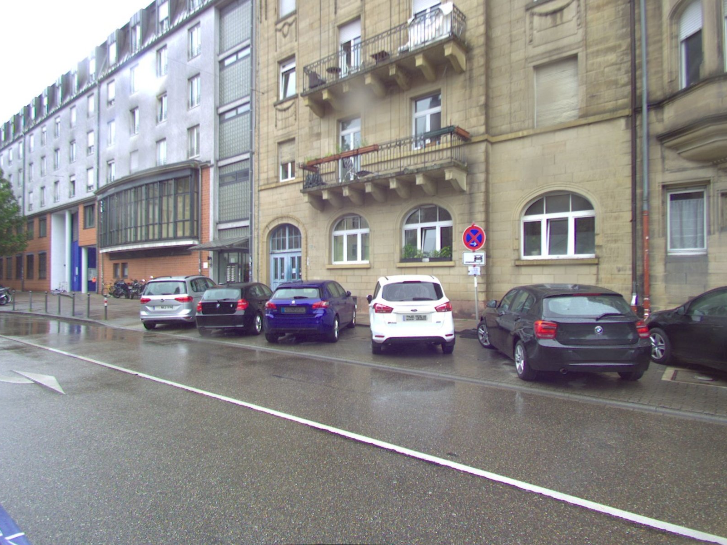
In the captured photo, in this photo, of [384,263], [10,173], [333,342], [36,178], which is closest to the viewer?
[333,342]

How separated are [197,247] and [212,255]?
3.20 feet

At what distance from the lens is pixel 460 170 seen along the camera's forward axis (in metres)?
13.8

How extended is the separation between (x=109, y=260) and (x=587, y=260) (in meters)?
30.4

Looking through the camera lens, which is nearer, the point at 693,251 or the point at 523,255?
the point at 693,251

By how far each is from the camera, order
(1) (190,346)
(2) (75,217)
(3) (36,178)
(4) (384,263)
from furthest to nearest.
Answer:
(3) (36,178) → (2) (75,217) → (4) (384,263) → (1) (190,346)

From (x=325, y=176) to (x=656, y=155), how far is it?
35.3 ft

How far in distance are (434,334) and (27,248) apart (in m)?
42.5

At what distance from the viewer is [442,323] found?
346 inches

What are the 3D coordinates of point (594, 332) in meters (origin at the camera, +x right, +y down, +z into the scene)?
(3.17, 0.80, 6.45)

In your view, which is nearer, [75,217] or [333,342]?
[333,342]

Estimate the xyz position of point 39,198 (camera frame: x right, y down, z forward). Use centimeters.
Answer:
(-3021, -671, 4057)

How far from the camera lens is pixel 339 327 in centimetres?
1105

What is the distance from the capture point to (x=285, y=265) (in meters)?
22.0

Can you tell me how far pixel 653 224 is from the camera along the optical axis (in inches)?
458

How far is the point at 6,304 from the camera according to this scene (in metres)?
24.7

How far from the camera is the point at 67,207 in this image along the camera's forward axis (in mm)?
35588

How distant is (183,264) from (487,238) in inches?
754

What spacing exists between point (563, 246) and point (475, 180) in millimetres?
3126

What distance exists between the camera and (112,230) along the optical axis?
28407 millimetres

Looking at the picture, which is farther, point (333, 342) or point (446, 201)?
point (446, 201)

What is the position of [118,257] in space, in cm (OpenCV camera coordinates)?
(-1683, -100, 3024)

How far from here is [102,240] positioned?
98.9 ft
